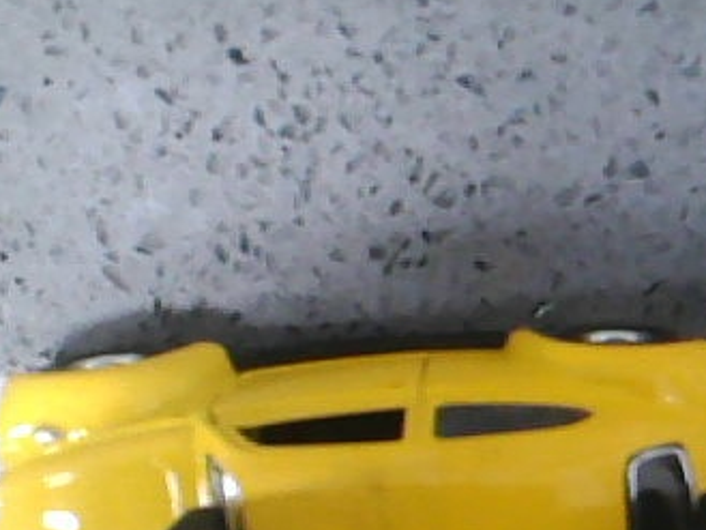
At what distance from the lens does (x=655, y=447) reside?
4.62 inches

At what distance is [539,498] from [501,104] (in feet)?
0.192

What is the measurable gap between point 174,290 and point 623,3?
0.075 meters

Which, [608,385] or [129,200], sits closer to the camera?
[608,385]

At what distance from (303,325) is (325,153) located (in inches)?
0.97

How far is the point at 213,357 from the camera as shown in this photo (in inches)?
5.50

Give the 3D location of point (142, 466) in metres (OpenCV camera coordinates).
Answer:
(-0.025, 0.024, 0.128)

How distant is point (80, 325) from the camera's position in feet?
0.511

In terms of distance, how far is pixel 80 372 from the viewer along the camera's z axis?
14.0 cm

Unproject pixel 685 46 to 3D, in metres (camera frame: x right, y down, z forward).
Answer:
(0.046, -0.030, 0.144)

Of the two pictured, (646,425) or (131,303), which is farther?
(131,303)

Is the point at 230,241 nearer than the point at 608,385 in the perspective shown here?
No

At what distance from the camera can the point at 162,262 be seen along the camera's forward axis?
0.504 feet

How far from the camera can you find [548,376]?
12.7 cm

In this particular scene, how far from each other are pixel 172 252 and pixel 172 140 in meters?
0.016

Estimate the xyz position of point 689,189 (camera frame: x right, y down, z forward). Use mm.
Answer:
(47, -11, 145)

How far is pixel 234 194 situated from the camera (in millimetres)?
152

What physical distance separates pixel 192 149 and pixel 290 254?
0.066 feet

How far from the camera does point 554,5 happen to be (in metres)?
0.145

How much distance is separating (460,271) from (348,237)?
1.7 centimetres

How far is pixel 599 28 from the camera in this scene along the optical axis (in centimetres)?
14.5
